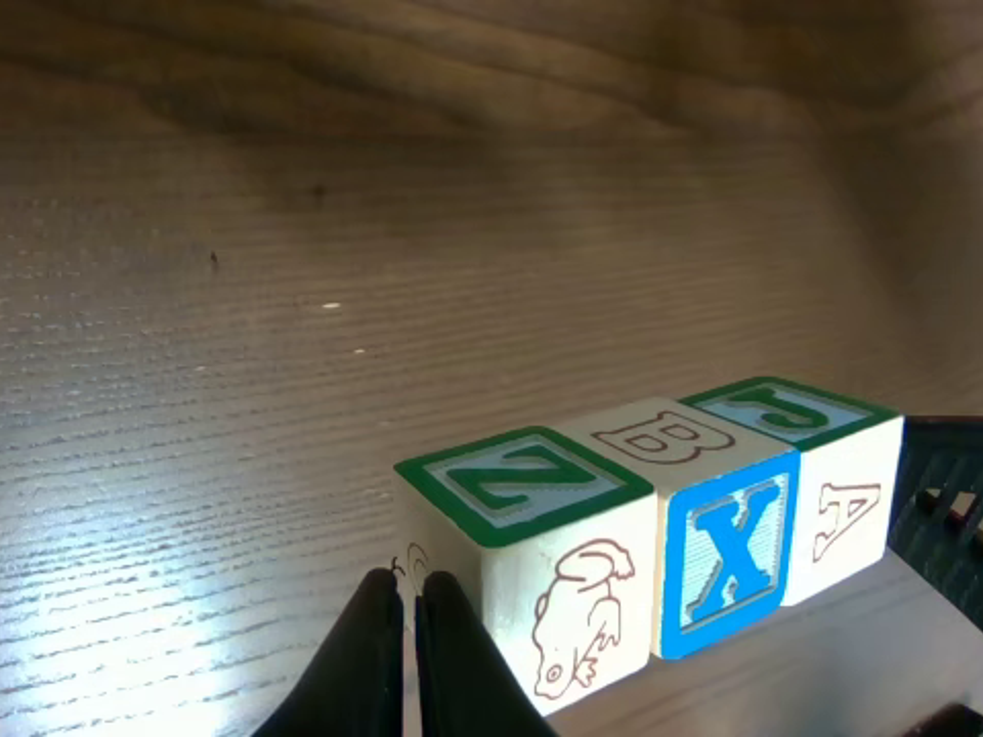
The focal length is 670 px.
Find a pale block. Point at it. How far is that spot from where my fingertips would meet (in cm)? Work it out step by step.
Where the fingertips would meet: pixel (405, 605), depth ~ 9.5 cm
Pale block: pixel (719, 469), depth ~ 9.9 cm
Ahead = object depth - fingertip depth = 9.9 - 9.5 = 0.4 cm
Right of the fingertips ~ 4.7 cm
Down from the fingertips ~ -1.9 cm
Distance = sqrt(ahead**2 + right**2 + down**2) = sqrt(0.4**2 + 4.7**2 + (-1.9)**2) = 5.1 cm
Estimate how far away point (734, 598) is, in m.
0.105
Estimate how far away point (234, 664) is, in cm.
21.5
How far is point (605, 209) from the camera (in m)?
0.252
